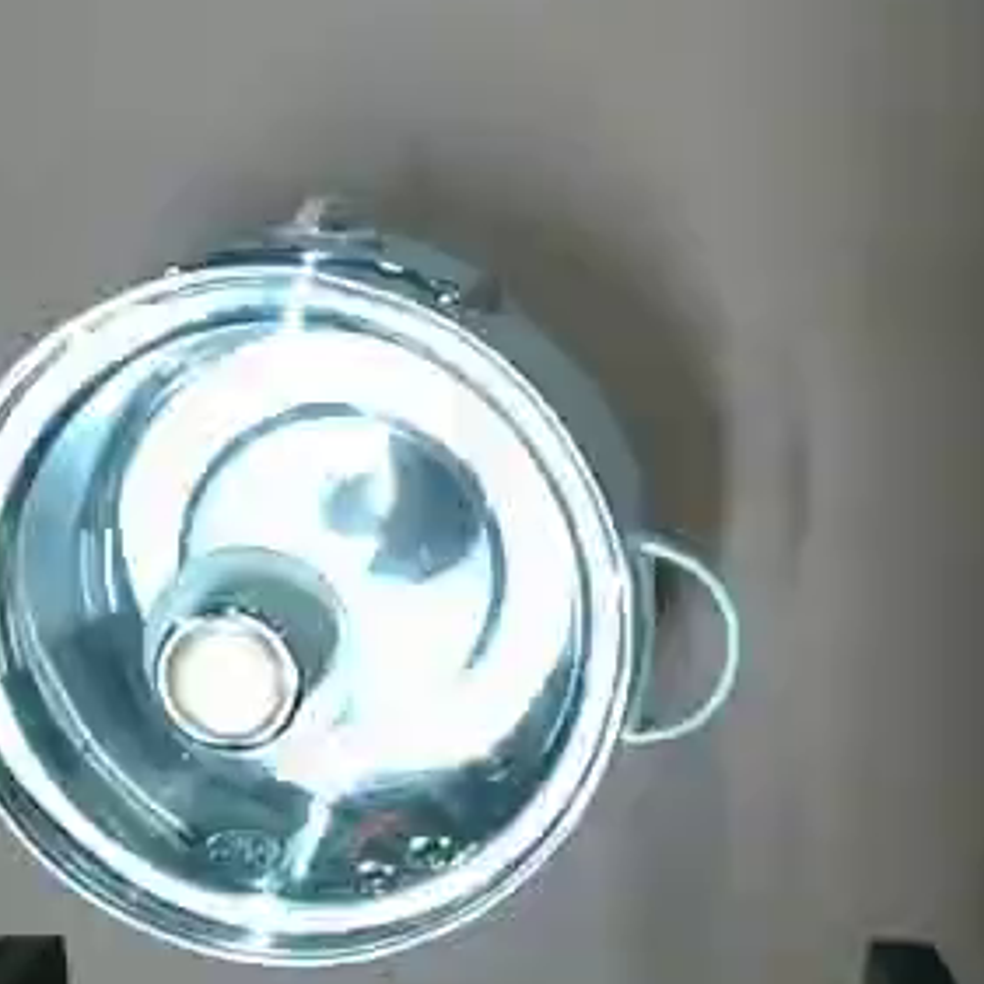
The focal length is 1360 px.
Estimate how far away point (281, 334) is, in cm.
47.4
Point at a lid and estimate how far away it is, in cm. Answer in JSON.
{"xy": [281, 621], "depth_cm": 41.6}
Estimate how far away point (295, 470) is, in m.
0.557
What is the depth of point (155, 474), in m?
0.551
